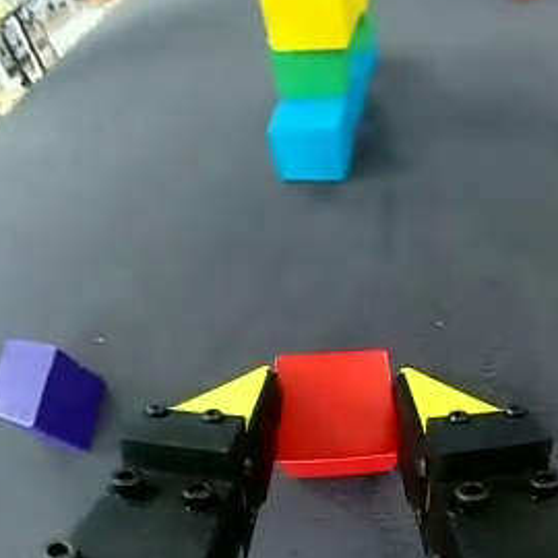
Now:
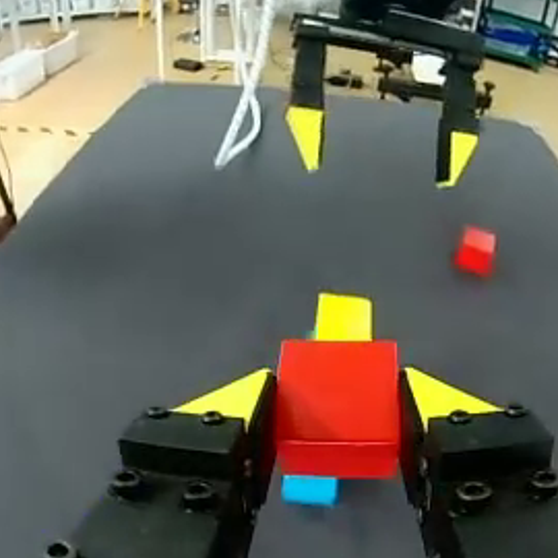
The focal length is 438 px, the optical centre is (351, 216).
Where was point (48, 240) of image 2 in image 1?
[81, 60]
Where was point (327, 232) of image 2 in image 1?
out of view
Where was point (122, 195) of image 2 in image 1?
[155, 13]
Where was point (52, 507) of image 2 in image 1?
[20, 252]
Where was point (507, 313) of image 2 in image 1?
out of view
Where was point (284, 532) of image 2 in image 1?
[273, 219]
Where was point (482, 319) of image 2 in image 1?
[538, 24]
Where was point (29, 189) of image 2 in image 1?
hidden
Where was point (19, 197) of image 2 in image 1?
hidden
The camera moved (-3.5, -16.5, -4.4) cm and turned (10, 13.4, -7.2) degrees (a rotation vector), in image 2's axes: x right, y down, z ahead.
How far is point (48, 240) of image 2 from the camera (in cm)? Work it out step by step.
Same point in image 1: (81, 60)
Lens distortion: too large to triangulate
Estimated depth ≈ 36.8 cm
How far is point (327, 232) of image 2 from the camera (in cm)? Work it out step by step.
Same point in image 1: out of view, so can't triangulate
Estimated depth ≈ 43.3 cm
